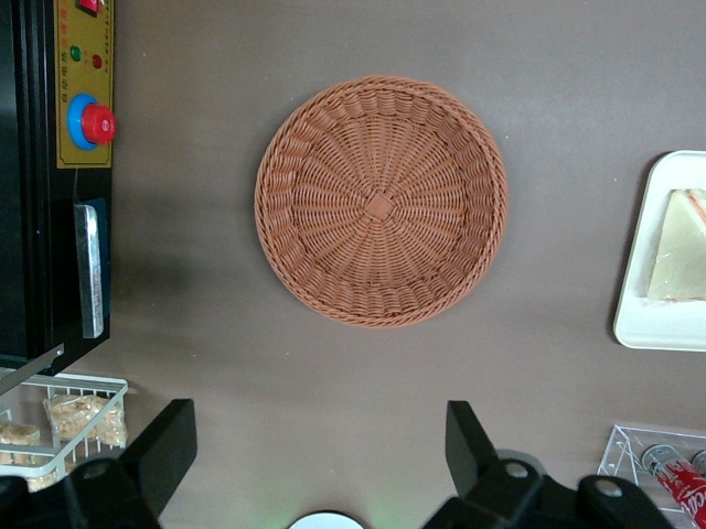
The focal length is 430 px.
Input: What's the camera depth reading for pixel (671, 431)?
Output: 64.0 cm.
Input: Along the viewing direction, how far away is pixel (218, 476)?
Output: 67.9 cm.
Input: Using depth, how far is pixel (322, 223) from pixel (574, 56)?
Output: 36.0 cm.
